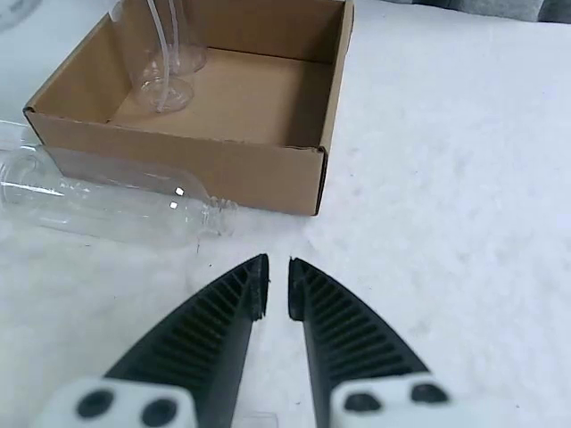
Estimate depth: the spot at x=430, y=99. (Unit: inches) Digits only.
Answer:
11.7
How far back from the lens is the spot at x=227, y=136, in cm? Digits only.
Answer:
26.1
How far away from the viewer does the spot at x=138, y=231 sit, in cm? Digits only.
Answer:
22.0
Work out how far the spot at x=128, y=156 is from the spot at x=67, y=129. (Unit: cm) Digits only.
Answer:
3.1
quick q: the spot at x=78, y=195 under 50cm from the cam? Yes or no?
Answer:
Yes
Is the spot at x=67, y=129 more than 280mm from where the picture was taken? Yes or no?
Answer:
No
